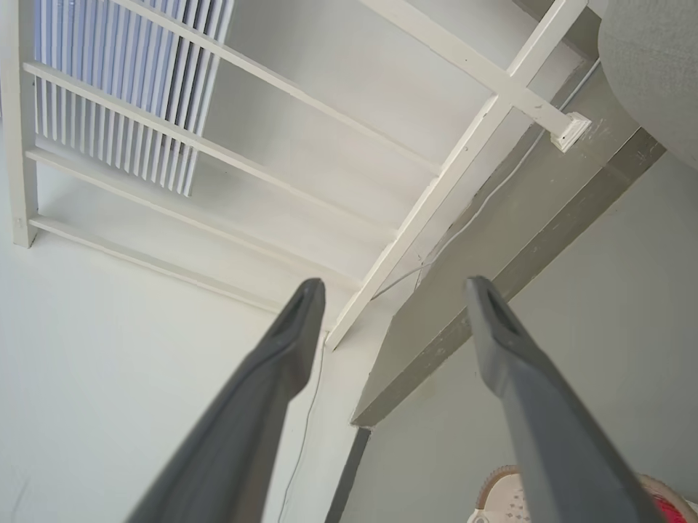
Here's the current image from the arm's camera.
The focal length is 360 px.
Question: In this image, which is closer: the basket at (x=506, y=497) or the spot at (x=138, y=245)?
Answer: The basket at (x=506, y=497)

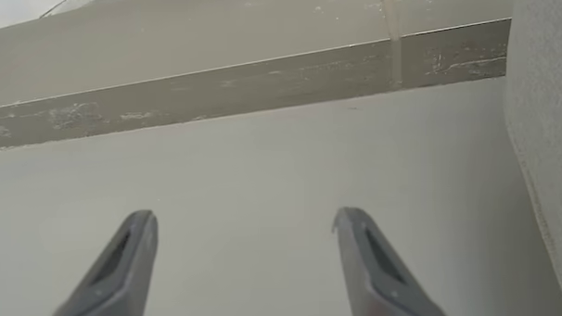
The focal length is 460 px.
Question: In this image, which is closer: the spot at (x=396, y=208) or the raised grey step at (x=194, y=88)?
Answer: The spot at (x=396, y=208)

